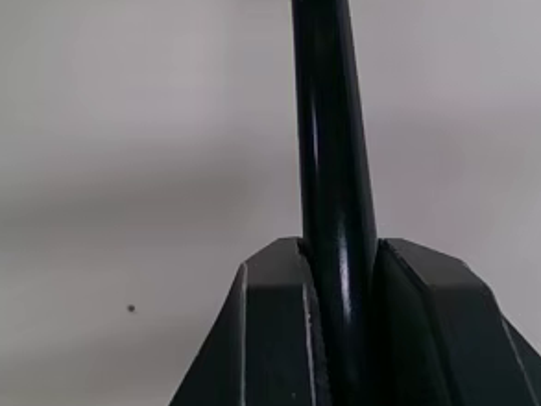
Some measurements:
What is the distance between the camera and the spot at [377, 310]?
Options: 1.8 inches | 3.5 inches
3.5 inches
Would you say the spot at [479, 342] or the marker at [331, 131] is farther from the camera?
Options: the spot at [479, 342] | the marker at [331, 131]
the marker at [331, 131]
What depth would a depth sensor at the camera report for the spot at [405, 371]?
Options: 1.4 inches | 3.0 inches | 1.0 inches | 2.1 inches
3.0 inches
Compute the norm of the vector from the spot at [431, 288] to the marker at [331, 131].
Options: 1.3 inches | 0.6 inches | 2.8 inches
1.3 inches
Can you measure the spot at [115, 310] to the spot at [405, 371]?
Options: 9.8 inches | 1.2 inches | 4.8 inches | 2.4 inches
4.8 inches
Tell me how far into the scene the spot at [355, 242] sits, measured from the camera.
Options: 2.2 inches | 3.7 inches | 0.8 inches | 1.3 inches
3.7 inches
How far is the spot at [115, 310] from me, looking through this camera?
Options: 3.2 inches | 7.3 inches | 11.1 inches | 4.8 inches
7.3 inches
